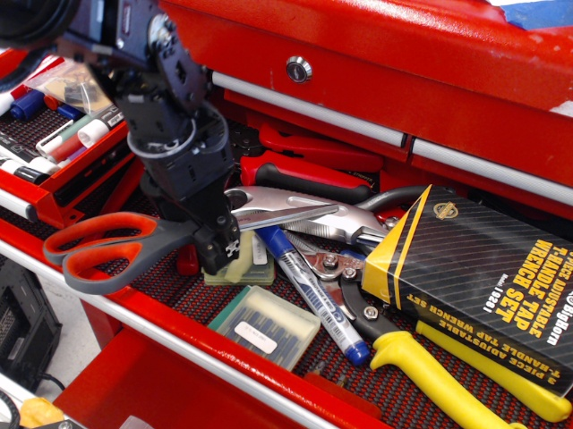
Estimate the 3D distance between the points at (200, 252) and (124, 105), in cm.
11.0
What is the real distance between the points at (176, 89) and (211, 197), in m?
0.083
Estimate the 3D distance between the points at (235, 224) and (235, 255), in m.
0.042
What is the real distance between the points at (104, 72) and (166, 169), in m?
0.063
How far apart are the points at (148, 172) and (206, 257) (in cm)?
7.7
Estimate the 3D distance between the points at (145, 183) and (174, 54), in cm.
12.9
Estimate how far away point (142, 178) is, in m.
0.376
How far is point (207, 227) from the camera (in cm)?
33.9
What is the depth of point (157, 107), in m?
0.283
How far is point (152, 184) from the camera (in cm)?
37.5
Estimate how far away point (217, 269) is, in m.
0.381
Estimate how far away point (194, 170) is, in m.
0.331
